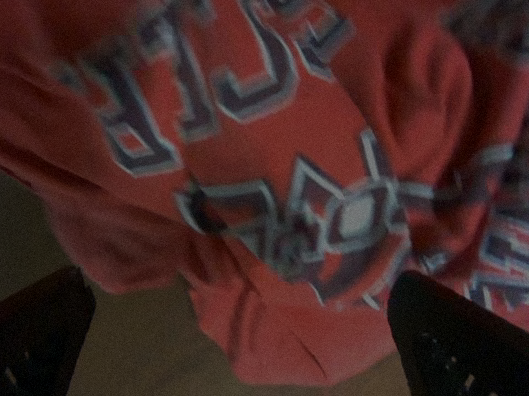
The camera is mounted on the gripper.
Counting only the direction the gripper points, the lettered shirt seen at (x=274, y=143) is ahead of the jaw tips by 1.9 inches.
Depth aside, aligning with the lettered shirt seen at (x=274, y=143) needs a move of 0.5 inches to the right and 1.4 inches up.
